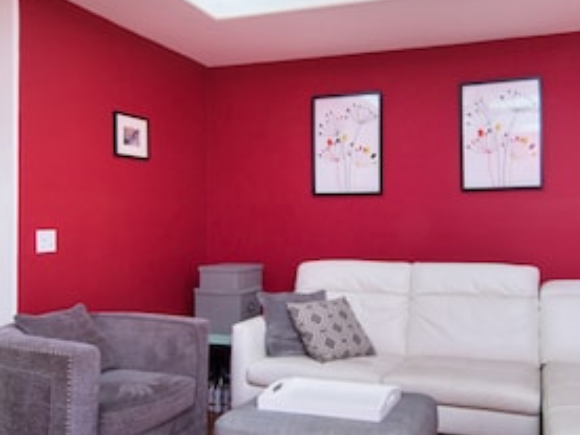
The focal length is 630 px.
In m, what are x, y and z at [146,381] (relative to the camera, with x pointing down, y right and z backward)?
(0.78, -0.68, -2.98)

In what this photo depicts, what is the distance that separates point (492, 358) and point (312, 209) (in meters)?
1.78

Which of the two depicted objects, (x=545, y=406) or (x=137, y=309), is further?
(x=137, y=309)

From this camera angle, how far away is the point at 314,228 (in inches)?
189

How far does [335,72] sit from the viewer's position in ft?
15.6

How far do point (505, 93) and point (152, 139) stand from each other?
242cm

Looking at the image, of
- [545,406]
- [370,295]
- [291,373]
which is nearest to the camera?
[545,406]

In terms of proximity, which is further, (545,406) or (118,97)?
(118,97)

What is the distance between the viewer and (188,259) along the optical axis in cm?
489

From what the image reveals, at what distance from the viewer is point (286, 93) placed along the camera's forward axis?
16.1 ft

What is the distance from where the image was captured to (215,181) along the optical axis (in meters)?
5.14

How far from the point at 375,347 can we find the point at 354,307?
0.29m

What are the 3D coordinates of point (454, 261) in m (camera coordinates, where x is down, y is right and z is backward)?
(0.31, 1.15, -4.38)

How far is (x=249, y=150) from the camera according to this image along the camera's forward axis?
16.5 feet

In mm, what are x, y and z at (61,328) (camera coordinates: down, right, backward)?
(541, -1096, -3057)

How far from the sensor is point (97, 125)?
394 cm

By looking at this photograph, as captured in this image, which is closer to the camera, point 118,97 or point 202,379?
point 202,379

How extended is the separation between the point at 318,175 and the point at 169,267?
51.1 inches

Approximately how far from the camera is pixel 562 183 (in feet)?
13.6

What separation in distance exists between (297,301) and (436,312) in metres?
0.87

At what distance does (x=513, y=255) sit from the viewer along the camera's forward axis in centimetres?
424

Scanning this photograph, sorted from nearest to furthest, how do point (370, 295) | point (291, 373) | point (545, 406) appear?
point (545, 406) → point (291, 373) → point (370, 295)

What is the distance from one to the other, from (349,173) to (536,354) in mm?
1842
